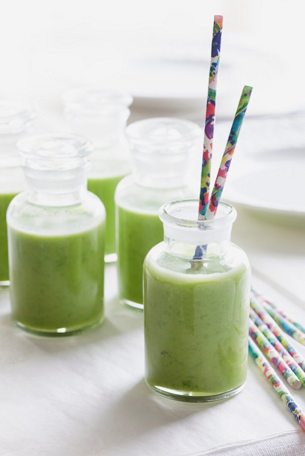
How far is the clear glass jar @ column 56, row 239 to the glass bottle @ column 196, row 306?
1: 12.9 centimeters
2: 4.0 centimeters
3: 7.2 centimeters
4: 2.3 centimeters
1
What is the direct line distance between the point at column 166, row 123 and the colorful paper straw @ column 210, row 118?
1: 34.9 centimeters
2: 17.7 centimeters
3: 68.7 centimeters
2
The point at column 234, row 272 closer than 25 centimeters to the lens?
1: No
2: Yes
1
